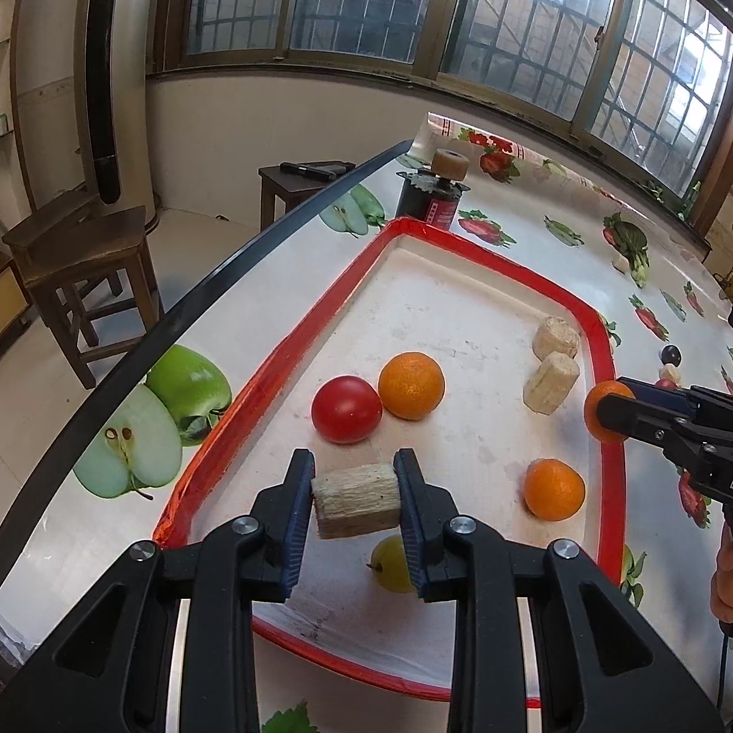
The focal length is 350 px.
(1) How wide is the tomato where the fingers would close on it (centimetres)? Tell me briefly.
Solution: 3.4 cm, roughly.
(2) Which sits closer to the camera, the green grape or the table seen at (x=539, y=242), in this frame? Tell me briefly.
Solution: The green grape sits closer.
